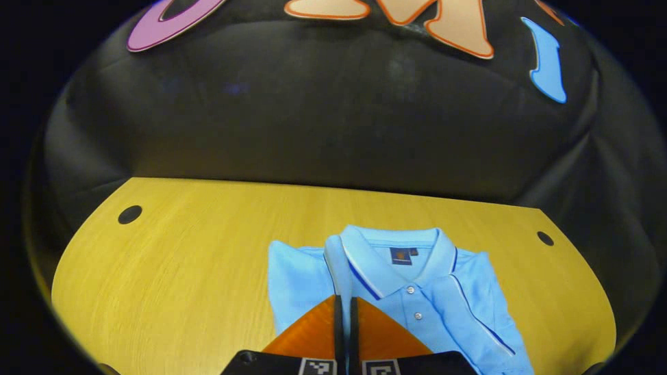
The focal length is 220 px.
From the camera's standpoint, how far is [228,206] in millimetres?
296

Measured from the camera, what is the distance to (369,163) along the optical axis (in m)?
0.342

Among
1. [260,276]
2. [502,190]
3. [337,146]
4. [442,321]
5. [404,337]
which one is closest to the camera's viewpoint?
[404,337]

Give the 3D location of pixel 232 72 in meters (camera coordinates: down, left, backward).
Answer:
(-0.186, 0.142, -0.243)

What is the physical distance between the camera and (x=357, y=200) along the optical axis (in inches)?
13.36

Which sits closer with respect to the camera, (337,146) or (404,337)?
(404,337)

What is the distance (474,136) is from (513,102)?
0.123 meters

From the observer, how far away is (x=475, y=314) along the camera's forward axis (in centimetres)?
15.3

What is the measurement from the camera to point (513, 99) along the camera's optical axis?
0.866 ft

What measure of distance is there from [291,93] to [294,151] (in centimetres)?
10.0

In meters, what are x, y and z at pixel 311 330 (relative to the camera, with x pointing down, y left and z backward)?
(0.080, 0.012, -0.086)

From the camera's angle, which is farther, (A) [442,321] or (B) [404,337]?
(A) [442,321]

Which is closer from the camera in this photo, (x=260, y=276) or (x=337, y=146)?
(x=260, y=276)

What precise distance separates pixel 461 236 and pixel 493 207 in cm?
17.2

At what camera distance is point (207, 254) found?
0.212m

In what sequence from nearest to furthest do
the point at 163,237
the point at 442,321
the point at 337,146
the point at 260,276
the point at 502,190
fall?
the point at 442,321 < the point at 260,276 < the point at 163,237 < the point at 337,146 < the point at 502,190

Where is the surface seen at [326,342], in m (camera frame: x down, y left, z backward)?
(0.079, 0.004, -0.075)

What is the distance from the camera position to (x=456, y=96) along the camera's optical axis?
27.5cm

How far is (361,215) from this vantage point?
30.7cm

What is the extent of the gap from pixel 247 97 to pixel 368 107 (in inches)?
6.69

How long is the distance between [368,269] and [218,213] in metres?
0.220

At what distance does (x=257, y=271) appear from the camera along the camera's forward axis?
20.3cm

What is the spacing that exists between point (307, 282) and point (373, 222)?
14.7 centimetres
